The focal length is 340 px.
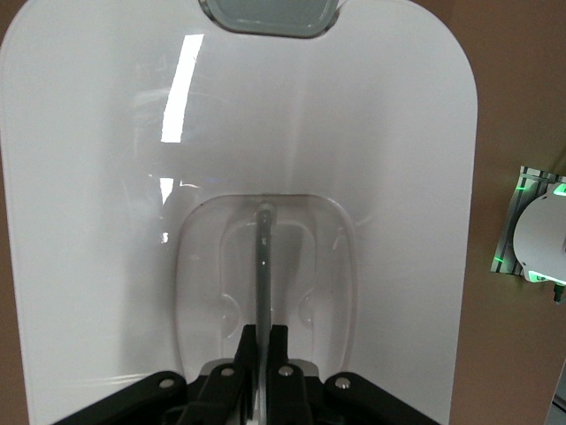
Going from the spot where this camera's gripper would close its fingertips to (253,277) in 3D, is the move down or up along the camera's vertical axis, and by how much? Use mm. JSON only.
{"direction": "up", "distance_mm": 29}

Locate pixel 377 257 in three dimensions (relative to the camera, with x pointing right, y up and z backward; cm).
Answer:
(5.4, -2.4, -20.1)

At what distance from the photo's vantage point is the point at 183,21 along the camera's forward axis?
6.47 inches

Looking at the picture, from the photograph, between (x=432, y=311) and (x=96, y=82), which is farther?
(x=432, y=311)

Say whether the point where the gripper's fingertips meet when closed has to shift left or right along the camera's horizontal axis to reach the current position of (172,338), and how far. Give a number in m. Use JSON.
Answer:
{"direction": "left", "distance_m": 0.053}

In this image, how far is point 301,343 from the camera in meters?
0.198

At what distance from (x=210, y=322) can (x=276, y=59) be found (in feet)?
0.475

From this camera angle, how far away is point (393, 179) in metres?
0.196

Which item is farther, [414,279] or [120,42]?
[414,279]

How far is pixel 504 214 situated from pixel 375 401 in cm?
47.2

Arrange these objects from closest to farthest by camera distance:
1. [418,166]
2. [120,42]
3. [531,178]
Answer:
[120,42] < [418,166] < [531,178]

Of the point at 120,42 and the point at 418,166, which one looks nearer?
the point at 120,42

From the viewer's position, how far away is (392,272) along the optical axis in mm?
202

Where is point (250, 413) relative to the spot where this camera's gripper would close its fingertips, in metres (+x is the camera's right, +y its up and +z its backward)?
(-0.003, -0.014, 0.033)

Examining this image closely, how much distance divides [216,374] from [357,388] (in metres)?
0.047

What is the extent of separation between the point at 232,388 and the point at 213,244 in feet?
0.297

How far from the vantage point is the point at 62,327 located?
0.176m

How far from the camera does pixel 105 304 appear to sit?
0.592 feet

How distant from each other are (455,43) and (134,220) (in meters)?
0.195

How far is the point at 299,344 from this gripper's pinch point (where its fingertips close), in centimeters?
4.0

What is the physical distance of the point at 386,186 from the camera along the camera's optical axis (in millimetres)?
196

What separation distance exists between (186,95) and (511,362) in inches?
24.38

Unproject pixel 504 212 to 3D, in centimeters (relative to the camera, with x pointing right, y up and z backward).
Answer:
(30.6, 0.5, -47.5)

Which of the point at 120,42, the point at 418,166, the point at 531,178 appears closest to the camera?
the point at 120,42

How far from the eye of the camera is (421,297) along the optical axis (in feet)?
0.671

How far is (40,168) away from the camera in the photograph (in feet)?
0.535

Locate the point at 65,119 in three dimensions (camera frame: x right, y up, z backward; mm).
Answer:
(-106, 47, -164)
